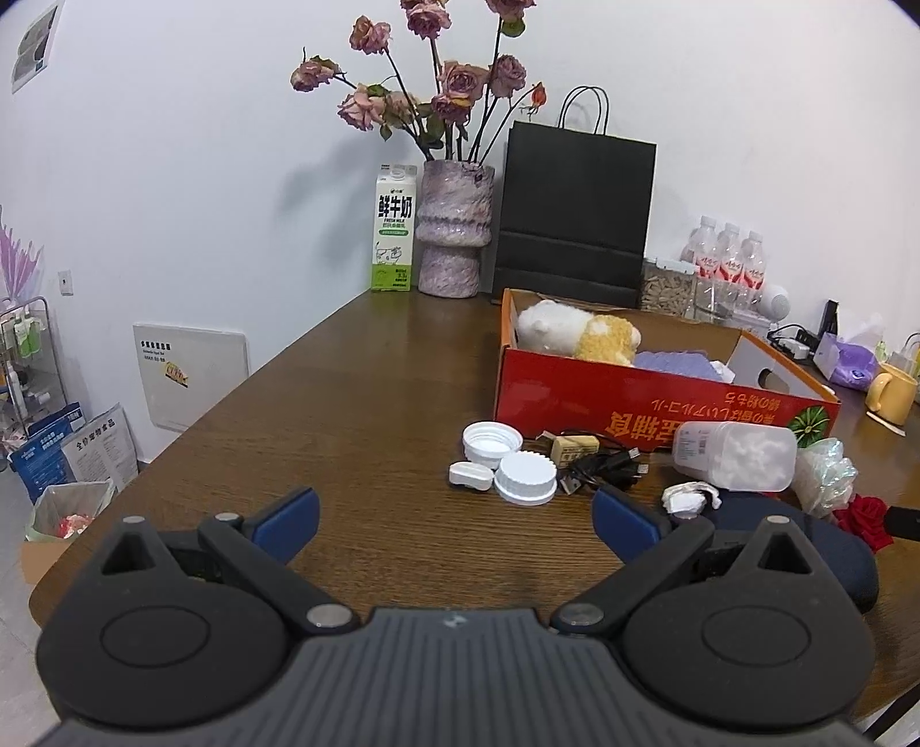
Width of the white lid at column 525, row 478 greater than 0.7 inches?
Yes
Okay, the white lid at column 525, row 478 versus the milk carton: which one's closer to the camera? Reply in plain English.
The white lid is the nearer one.
